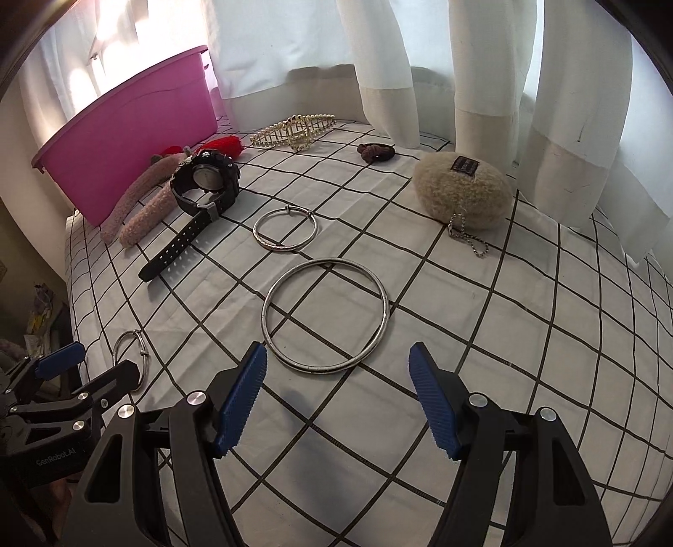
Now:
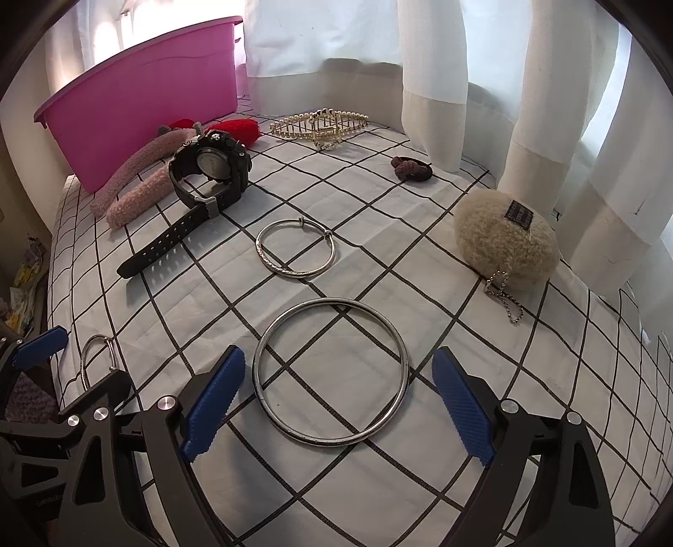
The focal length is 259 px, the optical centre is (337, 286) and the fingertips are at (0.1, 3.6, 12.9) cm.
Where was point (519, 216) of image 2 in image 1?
[464, 166]
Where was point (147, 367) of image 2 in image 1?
[174, 342]
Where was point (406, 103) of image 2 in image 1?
[363, 97]
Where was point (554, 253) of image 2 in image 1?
[503, 190]
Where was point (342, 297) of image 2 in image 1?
[326, 257]
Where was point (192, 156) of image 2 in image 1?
[189, 173]
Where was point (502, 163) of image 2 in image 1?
[454, 130]
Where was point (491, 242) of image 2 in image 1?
[443, 191]
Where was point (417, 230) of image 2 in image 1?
[384, 198]
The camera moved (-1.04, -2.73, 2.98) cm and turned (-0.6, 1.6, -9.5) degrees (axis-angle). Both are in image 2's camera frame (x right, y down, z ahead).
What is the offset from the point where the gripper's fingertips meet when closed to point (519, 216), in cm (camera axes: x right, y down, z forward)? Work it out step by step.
In image 1: (464, 166)
Lens distortion: too large to triangulate
Depth by eye: about 11.8 cm
Right of the camera: about 10.5 cm
Down from the camera: about -4.1 cm
Offset = (right, down, depth) - fingertips = (10.5, -4.1, 11.8) - (0.1, 3.6, 12.9) = (10.4, -7.7, -1.1) cm
Between the fingers? no
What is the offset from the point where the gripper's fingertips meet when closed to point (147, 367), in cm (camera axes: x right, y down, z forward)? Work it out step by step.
In image 1: (174, 342)
Lens distortion: too large to triangulate
Depth by eye: about 11.0 cm
Right of the camera: about -10.6 cm
Down from the camera: about 4.5 cm
Offset = (right, down, depth) - fingertips = (-10.6, 4.5, 11.0) - (0.1, 3.6, 12.9) = (-10.7, 0.9, -1.9) cm
Between the fingers? no
